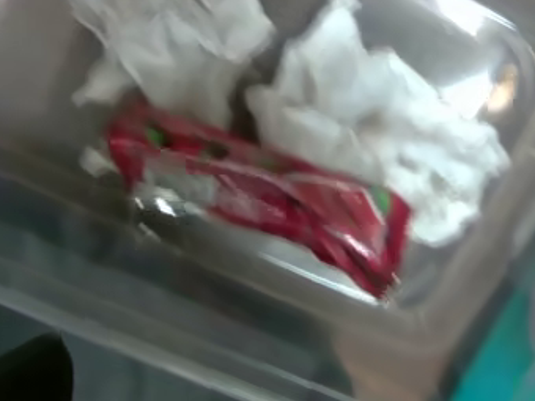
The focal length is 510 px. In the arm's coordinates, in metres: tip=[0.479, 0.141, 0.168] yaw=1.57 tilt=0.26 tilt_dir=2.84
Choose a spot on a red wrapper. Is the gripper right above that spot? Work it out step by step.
Red wrapper: pixel (246, 183)
Spot straight below the gripper: (287, 200)
Error right in the picture ≈ -0.018 m
Error up in the picture ≈ 0.007 m
Picture right, in the arm's axes = (cos(yaw), sin(yaw)) = (cos(1.57), sin(1.57)) = (0.001, 1.000)
Picture up, in the arm's axes = (-sin(yaw), cos(yaw)) = (-1.000, 0.001)
Move = error right * picture right + error up * picture up = -0.018 * (0.001, 1.000) + 0.007 * (-1.000, 0.001) = (-0.007, -0.018) m
Goal = tip + move = (0.479, 0.141) + (-0.007, -0.018) = (0.472, 0.123) m
Distance to move = sqrt((-0.007)^2 + (-0.018)^2) = 0.019 m
Lined up (within 0.02 m)? 0.019 < 0.02, so yes
